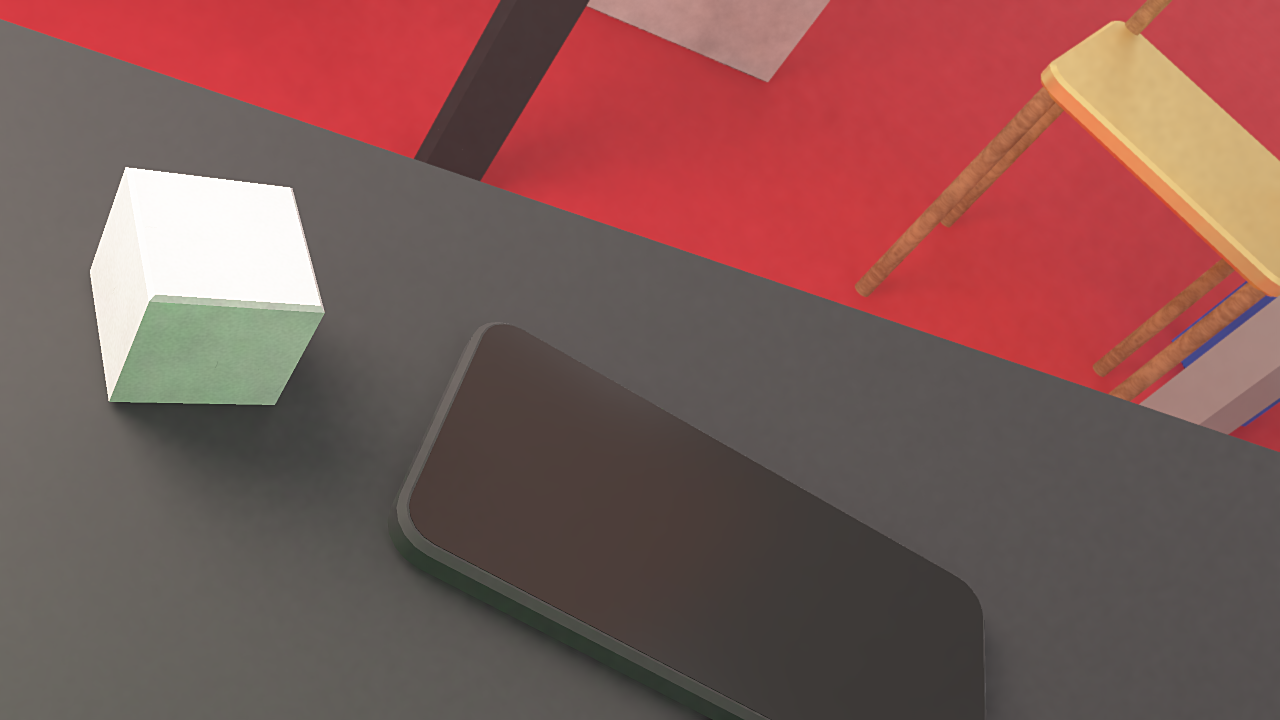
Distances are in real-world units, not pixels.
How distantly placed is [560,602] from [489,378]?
57 mm

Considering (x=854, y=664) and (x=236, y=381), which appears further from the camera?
(x=854, y=664)

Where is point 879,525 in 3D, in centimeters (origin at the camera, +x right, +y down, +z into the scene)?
(6.4, 4.4, 34.1)

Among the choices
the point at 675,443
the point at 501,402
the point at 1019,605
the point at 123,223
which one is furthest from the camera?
the point at 1019,605

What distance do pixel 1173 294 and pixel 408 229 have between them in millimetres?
2594

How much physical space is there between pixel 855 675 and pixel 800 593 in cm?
2.2

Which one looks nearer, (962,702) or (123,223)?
(123,223)

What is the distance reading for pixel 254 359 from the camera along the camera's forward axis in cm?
24.8

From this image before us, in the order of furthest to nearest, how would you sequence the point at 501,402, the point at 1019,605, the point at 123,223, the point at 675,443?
the point at 1019,605
the point at 675,443
the point at 501,402
the point at 123,223

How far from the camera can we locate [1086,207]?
2.68 m

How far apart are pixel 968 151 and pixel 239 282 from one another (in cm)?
246.4

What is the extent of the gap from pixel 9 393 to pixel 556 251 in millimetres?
147

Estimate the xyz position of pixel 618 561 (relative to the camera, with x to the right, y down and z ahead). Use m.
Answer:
(-0.005, 0.044, 0.275)

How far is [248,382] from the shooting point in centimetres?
25.4

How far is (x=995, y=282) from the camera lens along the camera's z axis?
2.27 metres

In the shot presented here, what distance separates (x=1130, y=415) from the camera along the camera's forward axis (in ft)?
1.48

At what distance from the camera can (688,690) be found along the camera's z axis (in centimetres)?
26.5

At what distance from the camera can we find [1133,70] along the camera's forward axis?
1899mm

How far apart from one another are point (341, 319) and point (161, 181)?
0.189 feet

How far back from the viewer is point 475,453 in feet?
0.90

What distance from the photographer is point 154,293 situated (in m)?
0.23

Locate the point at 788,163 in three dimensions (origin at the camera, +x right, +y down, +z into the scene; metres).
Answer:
(0.251, -0.333, 2.153)

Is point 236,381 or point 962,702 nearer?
point 236,381
